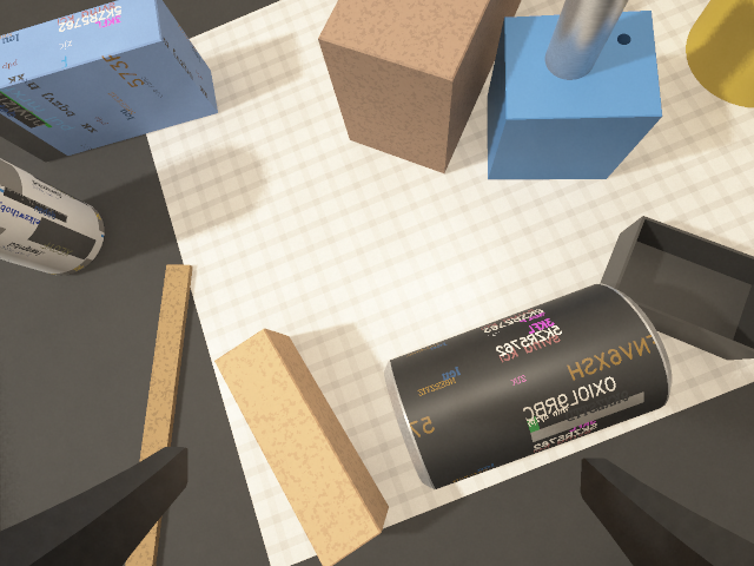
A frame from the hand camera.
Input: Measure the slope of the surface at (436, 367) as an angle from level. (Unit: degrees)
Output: 40
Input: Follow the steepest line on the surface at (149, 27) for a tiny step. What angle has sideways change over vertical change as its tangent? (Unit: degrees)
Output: 90
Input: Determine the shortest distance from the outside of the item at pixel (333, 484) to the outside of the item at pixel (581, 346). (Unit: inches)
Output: 1
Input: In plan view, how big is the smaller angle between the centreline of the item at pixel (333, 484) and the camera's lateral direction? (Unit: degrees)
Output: 57
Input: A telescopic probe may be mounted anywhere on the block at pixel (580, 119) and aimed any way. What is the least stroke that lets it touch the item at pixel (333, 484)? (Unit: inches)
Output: 6
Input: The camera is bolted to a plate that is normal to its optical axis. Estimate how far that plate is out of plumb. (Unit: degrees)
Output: 76
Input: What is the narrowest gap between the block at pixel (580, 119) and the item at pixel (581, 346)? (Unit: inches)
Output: 3
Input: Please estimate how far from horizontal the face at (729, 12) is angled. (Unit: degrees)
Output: 88
